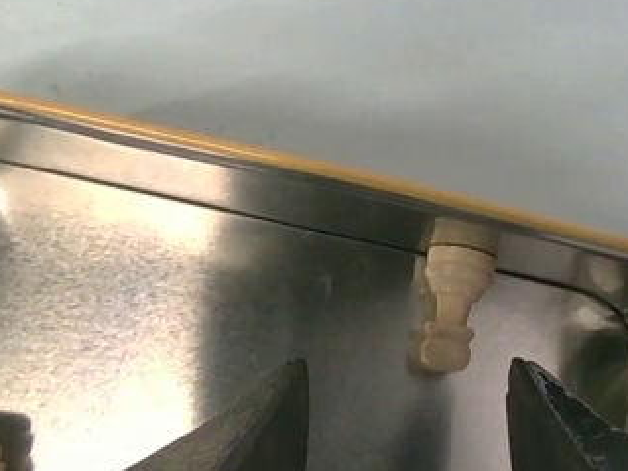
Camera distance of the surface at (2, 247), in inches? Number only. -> 7.1
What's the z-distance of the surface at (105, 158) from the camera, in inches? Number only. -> 6.2
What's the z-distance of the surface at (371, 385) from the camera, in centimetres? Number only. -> 17.8
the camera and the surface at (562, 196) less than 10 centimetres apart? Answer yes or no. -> no
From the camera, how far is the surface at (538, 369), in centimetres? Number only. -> 13.0
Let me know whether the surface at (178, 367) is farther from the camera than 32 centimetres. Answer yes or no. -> no
